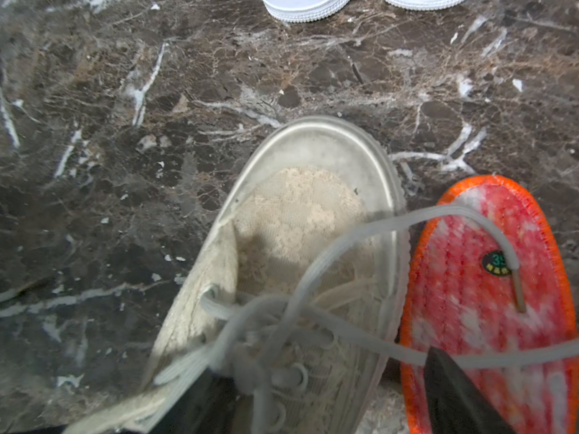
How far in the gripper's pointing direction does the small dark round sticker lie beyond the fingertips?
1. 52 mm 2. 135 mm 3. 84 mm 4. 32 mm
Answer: 1
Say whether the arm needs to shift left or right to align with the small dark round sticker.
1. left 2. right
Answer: 2
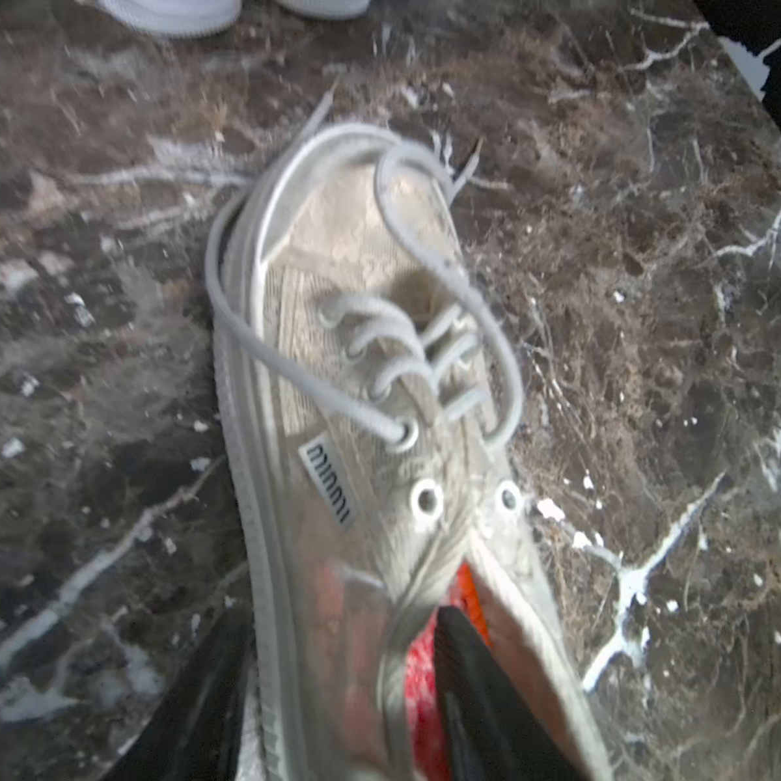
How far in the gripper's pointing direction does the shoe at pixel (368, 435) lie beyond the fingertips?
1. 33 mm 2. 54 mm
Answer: 1
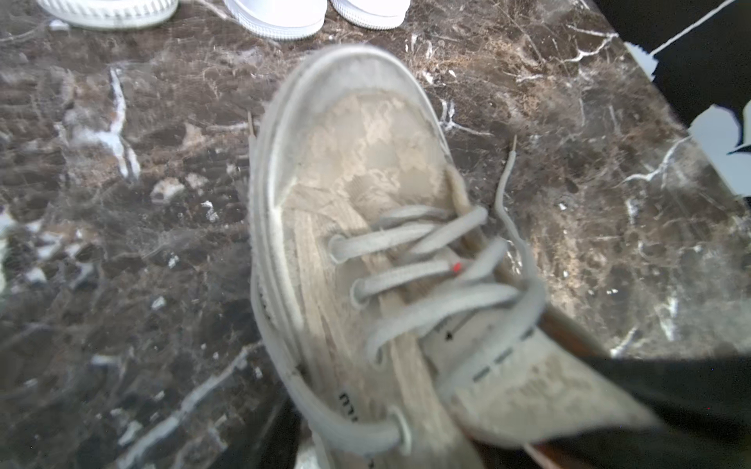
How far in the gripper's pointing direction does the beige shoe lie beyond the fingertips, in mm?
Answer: 25 mm
